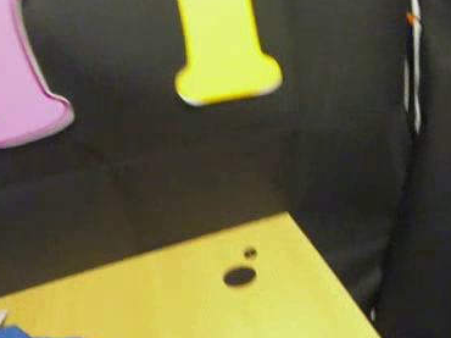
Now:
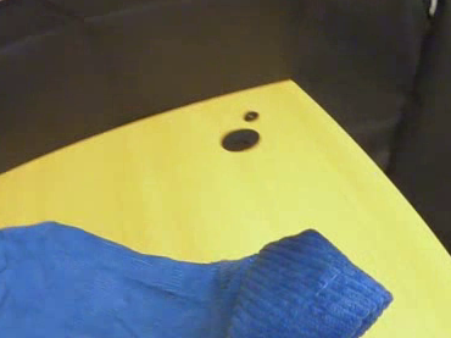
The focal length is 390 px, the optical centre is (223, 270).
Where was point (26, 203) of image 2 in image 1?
[57, 318]
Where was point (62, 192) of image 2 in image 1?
[89, 313]
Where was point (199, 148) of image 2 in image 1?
[204, 282]
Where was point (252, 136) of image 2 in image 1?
[250, 273]
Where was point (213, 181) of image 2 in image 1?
[215, 313]
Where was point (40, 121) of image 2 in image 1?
[72, 246]
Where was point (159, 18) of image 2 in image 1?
[172, 164]
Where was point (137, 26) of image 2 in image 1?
[154, 170]
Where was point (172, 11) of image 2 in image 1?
[183, 157]
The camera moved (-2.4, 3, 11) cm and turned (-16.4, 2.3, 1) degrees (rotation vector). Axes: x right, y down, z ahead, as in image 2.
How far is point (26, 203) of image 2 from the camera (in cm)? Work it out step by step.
Match in image 1: (57, 318)
Lens distortion: too large to triangulate
Depth by eye: about 52.6 cm
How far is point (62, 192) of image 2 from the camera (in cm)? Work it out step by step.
Match in image 1: (89, 313)
Lens distortion: too large to triangulate
Depth by eye: about 52.2 cm
